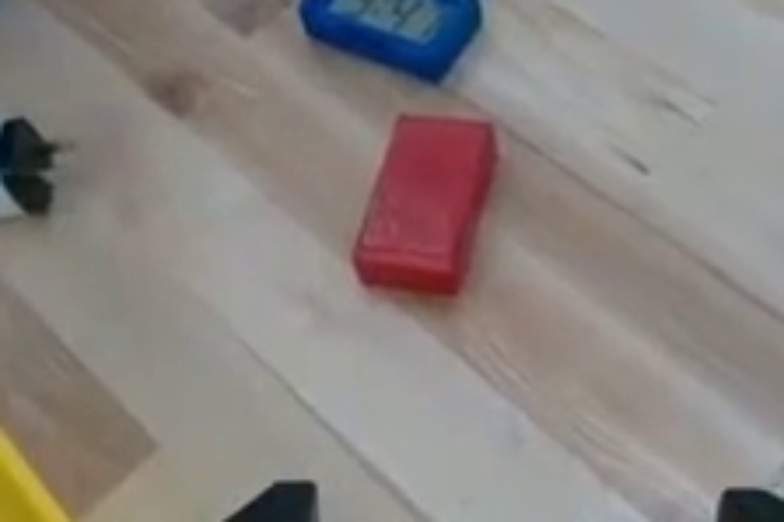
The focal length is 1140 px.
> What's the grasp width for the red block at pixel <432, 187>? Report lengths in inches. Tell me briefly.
The red block at pixel <432, 187> is roughly 1.4 inches across.
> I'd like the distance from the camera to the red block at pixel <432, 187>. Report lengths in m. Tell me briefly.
The estimated depth of the red block at pixel <432, 187> from the camera is 0.382 meters.
